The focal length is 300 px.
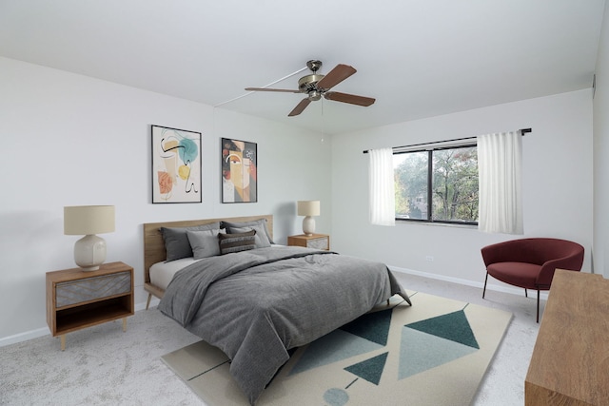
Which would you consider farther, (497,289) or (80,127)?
(497,289)

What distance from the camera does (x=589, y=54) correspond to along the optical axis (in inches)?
103

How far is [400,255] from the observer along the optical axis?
5074 mm

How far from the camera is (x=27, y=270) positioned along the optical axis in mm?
2793

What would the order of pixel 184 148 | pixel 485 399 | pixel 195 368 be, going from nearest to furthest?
pixel 485 399 < pixel 195 368 < pixel 184 148

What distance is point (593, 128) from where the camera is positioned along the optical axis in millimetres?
3318

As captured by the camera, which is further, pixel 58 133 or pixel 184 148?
pixel 184 148

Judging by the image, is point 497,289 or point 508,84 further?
point 497,289

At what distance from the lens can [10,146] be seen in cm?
270

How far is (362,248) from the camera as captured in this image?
557 cm

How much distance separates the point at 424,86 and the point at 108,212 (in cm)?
346

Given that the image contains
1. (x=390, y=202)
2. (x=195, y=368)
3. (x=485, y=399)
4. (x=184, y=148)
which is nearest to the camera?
(x=485, y=399)

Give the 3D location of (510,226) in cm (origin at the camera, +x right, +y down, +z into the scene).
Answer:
(268, 31, 395)

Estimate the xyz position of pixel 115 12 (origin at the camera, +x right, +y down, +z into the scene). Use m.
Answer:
(-1.27, -1.28, 2.04)

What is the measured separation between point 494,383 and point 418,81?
2776 mm

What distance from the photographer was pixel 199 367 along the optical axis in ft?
7.49

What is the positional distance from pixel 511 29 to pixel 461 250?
302 cm

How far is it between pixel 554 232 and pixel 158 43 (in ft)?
15.3

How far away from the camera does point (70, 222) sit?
2652mm

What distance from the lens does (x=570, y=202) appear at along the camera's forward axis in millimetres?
3541

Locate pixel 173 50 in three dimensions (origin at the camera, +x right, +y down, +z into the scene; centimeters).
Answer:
(-111, -129, 257)

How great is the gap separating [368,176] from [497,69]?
2.69 m

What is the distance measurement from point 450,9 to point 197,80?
2.41 m
